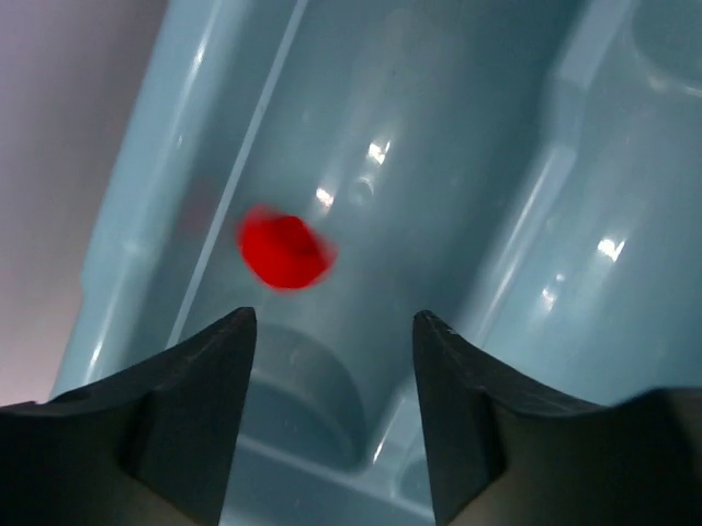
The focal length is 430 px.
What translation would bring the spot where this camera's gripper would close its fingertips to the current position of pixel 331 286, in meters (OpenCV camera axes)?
(-0.002, -0.008, 0.070)

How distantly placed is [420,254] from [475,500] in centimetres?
14.8

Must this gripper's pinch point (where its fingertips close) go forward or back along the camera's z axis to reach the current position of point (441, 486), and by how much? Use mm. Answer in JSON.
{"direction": "back", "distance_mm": 46}

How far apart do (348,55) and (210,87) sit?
0.084 meters

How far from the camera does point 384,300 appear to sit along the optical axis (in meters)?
0.218

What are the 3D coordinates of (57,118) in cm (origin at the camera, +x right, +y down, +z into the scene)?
(-12.0, -6.3, 17.5)

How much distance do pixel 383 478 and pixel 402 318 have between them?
75 mm

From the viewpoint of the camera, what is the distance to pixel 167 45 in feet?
0.436

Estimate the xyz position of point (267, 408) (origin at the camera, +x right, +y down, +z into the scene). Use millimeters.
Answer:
(-40, 69, 213)

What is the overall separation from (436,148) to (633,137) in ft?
0.329

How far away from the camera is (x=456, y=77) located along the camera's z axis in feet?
0.676

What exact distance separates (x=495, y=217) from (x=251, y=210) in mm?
110

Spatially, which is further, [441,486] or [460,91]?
[460,91]

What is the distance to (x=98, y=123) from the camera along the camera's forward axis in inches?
6.96

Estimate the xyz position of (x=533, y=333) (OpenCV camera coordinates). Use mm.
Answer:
(100, 34, 229)

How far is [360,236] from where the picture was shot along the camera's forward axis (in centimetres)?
21.7

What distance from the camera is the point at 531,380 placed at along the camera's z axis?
0.288ft

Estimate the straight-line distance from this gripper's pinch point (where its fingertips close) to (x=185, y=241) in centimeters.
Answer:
6.6

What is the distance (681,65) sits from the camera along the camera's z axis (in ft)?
0.651

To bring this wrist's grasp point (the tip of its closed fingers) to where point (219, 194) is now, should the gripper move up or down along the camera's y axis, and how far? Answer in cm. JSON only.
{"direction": "up", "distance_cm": 4.8}

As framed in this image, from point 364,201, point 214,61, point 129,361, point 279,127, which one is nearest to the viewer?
point 214,61

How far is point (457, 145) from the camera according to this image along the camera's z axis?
20.8cm

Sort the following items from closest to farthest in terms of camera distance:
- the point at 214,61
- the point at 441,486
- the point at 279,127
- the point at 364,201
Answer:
1. the point at 441,486
2. the point at 214,61
3. the point at 279,127
4. the point at 364,201

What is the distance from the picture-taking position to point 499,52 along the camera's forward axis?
0.197 m

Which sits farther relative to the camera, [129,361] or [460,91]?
[460,91]

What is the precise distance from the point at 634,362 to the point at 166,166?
24.7cm

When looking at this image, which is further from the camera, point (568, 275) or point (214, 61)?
point (568, 275)
